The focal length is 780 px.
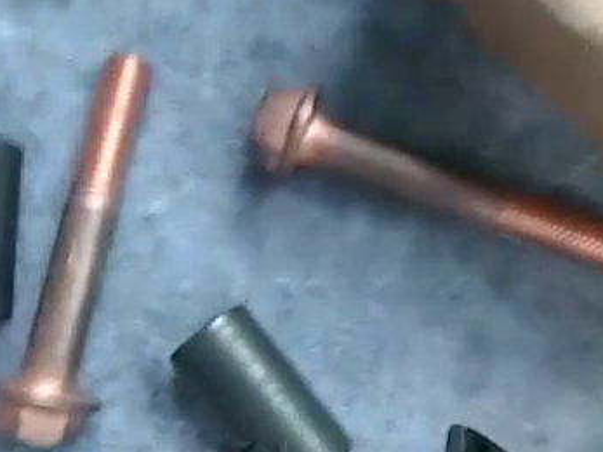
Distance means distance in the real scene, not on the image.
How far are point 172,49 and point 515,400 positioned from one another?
95 mm

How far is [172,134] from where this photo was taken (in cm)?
15.7

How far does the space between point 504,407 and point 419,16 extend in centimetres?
7.8

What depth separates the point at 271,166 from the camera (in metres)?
0.144

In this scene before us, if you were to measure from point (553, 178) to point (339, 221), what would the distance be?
0.043m

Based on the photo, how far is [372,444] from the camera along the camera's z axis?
0.149 m

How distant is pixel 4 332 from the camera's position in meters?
0.154

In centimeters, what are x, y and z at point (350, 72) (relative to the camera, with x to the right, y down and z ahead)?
(1.0, -3.0, 15.6)

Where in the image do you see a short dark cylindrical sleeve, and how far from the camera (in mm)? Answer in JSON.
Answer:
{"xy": [259, 398], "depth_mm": 136}

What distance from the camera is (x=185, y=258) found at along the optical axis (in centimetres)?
15.4

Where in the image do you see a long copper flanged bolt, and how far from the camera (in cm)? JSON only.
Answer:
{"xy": [68, 259], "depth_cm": 14.5}

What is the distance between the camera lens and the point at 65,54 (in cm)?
15.9

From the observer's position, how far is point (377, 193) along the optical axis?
0.154 metres

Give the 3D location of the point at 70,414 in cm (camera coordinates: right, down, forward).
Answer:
(-4.1, 3.4, 14.1)

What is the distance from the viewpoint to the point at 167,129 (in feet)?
0.515

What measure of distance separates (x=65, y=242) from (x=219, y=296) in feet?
0.098
